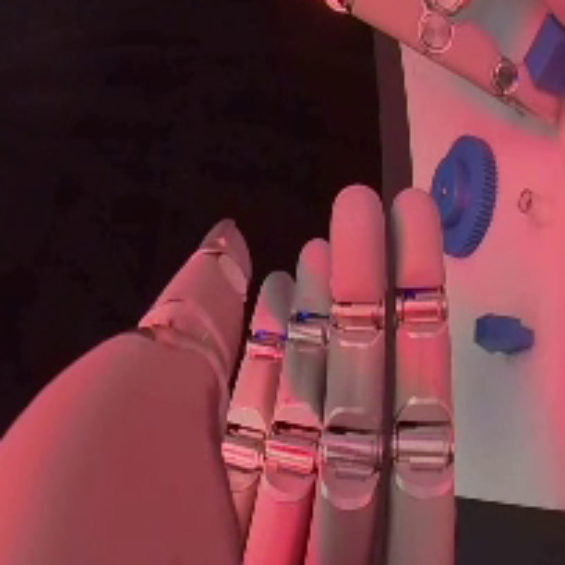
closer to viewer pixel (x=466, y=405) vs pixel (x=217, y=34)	pixel (x=466, y=405)
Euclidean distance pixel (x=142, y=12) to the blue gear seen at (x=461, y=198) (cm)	81
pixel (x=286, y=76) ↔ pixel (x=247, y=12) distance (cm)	17
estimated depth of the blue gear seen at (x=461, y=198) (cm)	23
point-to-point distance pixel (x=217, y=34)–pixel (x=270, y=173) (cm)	30
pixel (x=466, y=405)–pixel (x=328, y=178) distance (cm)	53
